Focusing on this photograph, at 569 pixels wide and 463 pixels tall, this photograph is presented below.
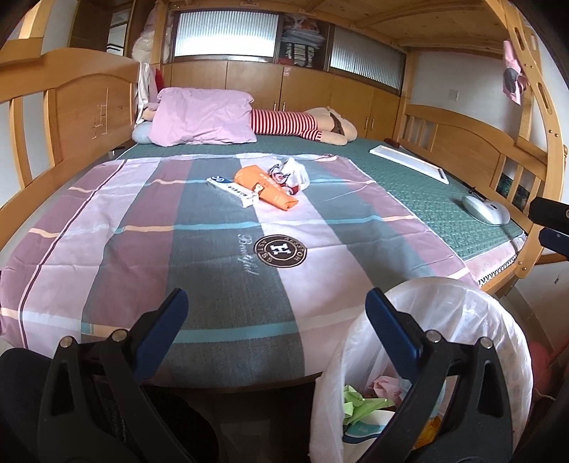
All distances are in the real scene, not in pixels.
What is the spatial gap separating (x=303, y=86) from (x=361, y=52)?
628mm

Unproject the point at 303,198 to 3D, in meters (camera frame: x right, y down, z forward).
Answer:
(0.065, -0.070, 0.504)

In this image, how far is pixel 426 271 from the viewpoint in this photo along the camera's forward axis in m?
0.327

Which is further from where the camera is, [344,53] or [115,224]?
[344,53]

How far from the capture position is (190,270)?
0.932ft

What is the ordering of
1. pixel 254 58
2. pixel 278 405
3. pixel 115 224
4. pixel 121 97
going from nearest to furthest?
1. pixel 278 405
2. pixel 115 224
3. pixel 121 97
4. pixel 254 58

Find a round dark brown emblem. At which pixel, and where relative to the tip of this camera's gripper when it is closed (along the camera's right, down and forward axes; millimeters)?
[280, 250], offset (8, -1, 213)

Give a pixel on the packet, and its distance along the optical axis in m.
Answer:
(265, 187), 0.451 m

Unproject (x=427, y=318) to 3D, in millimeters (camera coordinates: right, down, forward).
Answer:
(190, 112, 208)

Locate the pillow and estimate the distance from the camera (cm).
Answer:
(202, 120), 85.4 cm

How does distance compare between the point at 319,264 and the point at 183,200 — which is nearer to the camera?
the point at 319,264

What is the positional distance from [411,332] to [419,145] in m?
1.874

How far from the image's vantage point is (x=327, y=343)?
226mm

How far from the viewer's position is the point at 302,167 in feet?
1.546

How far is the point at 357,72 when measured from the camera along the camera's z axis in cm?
132.9

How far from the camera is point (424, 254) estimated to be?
1.205 ft

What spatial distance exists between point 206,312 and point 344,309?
17.2cm

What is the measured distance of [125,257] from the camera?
27.9 centimetres

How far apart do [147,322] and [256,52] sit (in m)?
1.707

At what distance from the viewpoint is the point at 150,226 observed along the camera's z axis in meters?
0.352

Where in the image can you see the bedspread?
(199,228)
